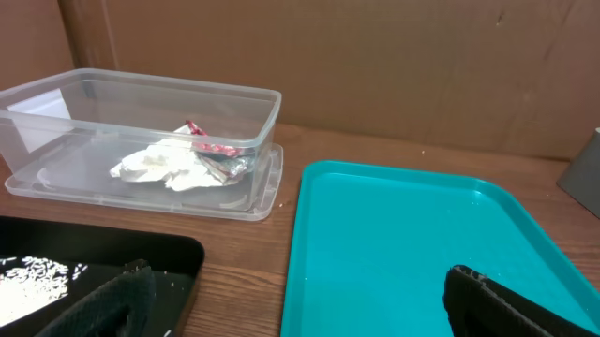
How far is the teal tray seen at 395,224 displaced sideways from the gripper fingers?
Right: 116 mm.
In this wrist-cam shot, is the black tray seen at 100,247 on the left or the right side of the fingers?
Left.
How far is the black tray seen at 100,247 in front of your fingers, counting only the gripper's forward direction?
143 mm.
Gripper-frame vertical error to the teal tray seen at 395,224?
Down: 155 mm.
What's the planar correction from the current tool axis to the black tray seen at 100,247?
Left: 181 mm / down: 111 mm.
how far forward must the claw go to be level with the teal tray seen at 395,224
239 mm.
